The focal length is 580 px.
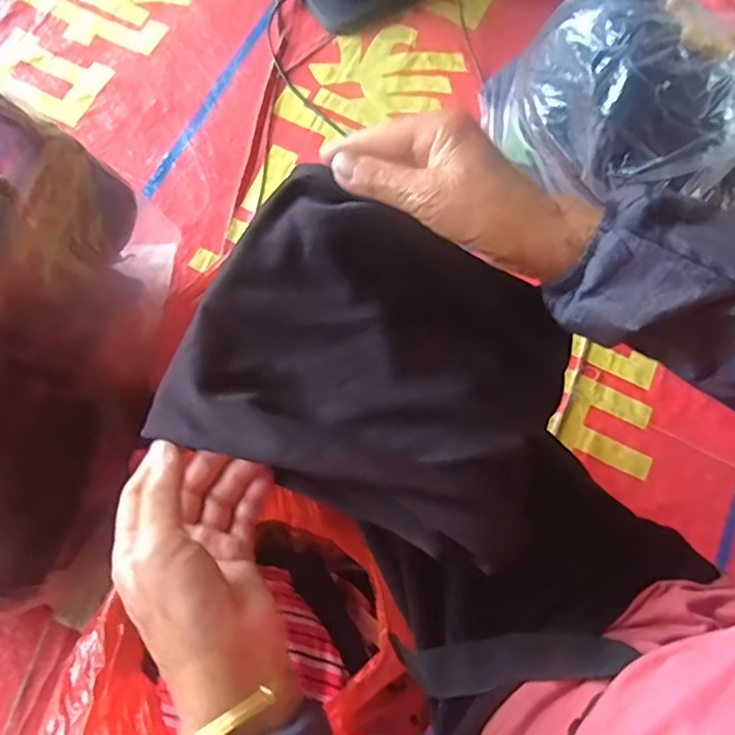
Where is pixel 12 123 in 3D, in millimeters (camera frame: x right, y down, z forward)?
(-339, -233, 558)

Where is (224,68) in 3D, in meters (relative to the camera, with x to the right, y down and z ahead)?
(-0.251, -0.526, 1.030)

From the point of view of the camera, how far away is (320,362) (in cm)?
34.0

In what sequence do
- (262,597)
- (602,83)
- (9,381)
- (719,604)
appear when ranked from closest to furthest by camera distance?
(262,597) → (719,604) → (9,381) → (602,83)

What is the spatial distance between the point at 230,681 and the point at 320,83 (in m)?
1.019

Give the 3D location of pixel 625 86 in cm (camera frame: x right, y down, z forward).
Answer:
(27.3, -29.8, 62.0)

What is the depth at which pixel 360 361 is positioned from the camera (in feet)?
1.116

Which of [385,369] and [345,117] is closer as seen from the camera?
[385,369]

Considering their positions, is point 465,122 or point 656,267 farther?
point 465,122

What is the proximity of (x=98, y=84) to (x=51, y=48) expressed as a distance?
0.409 ft

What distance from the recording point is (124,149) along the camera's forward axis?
97.3cm

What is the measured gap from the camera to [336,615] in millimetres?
629

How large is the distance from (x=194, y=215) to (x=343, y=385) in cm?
71.1

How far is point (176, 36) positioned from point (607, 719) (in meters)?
1.181

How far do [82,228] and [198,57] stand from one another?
569 mm

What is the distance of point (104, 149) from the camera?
3.189 ft

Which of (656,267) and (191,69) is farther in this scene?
(191,69)

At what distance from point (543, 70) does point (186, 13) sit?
28.49 inches

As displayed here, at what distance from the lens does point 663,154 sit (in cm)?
63.6

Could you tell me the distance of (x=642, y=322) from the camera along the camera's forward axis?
0.295 metres

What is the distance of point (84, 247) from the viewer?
64.0cm

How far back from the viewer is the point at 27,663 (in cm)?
73.9

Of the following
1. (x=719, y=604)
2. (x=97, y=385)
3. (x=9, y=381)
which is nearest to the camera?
(x=719, y=604)
